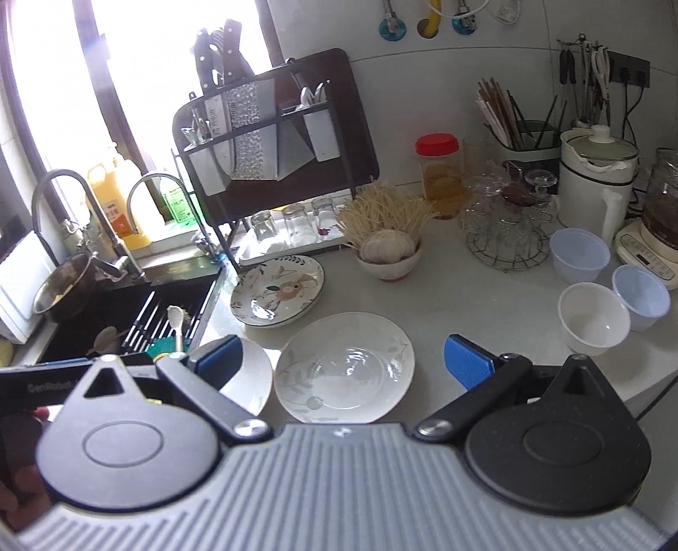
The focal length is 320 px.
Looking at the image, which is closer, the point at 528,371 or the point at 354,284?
the point at 528,371

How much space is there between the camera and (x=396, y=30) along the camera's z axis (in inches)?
19.38

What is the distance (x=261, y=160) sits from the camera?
0.529 meters

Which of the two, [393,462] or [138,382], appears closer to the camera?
[393,462]

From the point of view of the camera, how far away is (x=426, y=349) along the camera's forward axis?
0.412 m

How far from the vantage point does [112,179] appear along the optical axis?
68.1 cm

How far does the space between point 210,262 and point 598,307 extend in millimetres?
803

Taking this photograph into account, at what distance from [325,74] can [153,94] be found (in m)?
0.526

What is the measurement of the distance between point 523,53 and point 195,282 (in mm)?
937

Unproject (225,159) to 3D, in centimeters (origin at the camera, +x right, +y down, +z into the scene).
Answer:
(-21.3, -18.7, 51.7)

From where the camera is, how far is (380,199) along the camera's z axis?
52.9 centimetres

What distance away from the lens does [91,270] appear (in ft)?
2.432

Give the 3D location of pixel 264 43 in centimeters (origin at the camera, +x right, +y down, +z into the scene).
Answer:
(-17.0, -46.7, 53.4)

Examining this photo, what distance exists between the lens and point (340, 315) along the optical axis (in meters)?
0.446

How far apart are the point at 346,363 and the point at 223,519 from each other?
0.397 meters

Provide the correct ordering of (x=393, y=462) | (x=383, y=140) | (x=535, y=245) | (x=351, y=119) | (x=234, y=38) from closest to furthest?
(x=393, y=462) → (x=234, y=38) → (x=535, y=245) → (x=351, y=119) → (x=383, y=140)

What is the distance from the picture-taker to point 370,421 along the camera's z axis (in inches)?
12.42

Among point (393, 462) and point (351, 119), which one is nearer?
point (393, 462)

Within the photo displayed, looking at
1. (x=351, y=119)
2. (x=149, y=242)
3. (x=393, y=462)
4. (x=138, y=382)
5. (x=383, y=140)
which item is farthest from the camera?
(x=149, y=242)

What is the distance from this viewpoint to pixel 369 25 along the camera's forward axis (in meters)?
0.497

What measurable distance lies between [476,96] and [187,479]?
0.741 metres

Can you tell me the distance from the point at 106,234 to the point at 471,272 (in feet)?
2.893

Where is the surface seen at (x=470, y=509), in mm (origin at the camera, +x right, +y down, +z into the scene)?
(19, 37, 34)
